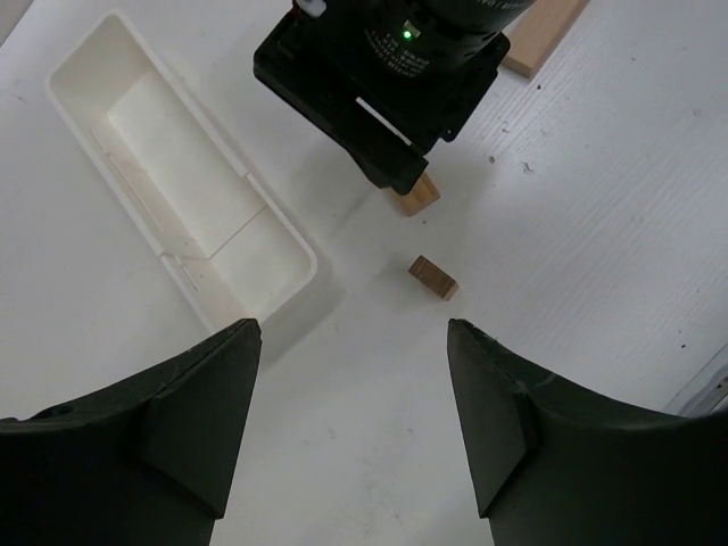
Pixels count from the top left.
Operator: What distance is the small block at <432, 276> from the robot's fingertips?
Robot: Distance is 151 mm.
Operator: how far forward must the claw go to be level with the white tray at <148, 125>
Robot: The white tray at <148, 125>: 296 mm.
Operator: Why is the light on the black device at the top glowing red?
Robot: The light on that black device is glowing green, not red.
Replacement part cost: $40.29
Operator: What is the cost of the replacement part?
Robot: $40.29
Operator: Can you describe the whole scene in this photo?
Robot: The view looks down on a pale, slightly marked surface with two dark gripper fingers at the bottom edge. A long white tray lies on the left, and a few wooden pieces are on the right side and near the middle. Black equipment with a small green light reaches in from the top.
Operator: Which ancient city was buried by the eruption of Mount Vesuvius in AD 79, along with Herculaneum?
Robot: Pompeii was buried by that eruption.
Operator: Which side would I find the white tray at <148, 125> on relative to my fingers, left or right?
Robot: Pretty sure it's left.
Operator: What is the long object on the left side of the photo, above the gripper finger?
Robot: It is an empty white tray with raised sides.
